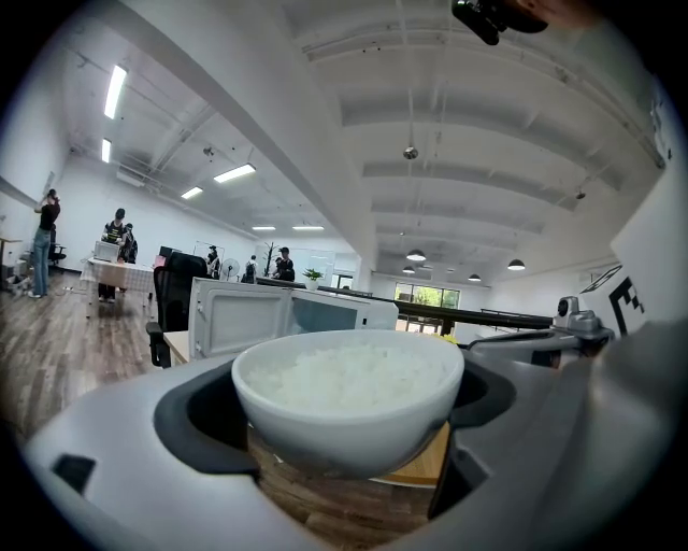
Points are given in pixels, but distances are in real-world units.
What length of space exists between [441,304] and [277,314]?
6.182 meters

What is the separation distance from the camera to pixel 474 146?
1902 millimetres

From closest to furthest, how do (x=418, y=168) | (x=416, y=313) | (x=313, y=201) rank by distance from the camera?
(x=416, y=313) < (x=313, y=201) < (x=418, y=168)

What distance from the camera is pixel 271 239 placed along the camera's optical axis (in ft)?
18.468

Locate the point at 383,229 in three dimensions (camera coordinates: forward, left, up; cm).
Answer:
(545.9, -134.6, 159.1)

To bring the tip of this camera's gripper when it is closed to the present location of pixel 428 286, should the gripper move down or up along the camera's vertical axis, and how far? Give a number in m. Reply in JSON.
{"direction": "down", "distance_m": 0.369}

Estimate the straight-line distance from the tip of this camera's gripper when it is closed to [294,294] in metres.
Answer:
0.581

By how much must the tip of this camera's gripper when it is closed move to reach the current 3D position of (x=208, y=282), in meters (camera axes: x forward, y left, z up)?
(0.236, 0.360, 0.035)

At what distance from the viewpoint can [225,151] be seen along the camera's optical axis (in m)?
2.371

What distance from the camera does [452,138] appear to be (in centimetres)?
190.8

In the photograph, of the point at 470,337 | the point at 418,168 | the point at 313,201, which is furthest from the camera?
the point at 470,337

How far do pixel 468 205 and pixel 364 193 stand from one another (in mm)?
2734

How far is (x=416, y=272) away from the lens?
581.2 cm

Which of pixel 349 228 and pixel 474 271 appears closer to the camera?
pixel 349 228

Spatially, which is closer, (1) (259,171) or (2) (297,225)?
(1) (259,171)

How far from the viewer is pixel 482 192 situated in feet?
9.315

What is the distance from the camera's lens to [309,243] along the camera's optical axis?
18.531ft

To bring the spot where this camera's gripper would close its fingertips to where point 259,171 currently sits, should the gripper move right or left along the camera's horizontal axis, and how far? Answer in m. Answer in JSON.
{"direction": "left", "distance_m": 1.908}

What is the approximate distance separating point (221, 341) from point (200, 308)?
0.128 metres

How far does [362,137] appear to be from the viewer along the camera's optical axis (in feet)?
7.714

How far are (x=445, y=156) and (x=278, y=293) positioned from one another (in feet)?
11.865

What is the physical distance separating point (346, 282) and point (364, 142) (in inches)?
162.42

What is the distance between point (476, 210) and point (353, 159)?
11.593ft

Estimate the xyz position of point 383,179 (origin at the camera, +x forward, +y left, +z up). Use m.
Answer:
(3.341, -0.882, 2.200)

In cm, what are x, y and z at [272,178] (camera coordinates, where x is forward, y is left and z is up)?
(326.9, 167.7, 226.6)

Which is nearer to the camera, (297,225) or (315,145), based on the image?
(315,145)

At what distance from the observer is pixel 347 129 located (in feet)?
7.233
